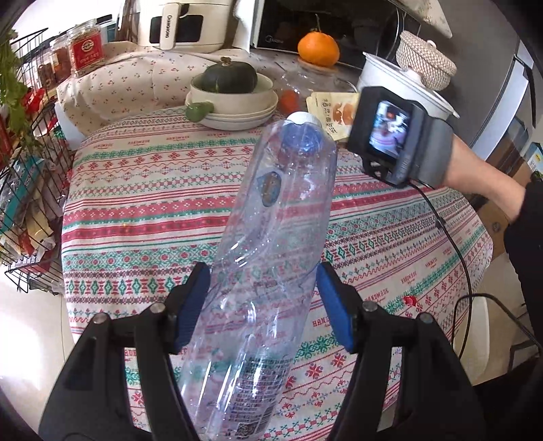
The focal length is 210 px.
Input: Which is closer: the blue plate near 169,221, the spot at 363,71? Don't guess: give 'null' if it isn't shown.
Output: null
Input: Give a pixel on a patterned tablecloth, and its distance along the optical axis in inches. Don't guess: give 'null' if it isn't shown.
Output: 152,203, 9.0 in
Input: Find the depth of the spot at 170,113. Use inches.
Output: 13.8 in
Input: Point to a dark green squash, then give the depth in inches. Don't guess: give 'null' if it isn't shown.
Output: 230,79, 11.3 in
